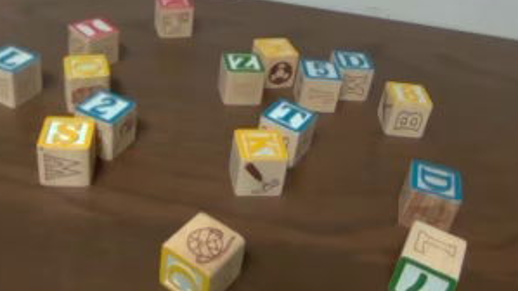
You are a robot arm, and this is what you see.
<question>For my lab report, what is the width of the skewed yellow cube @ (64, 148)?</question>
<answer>0.031 meters</answer>
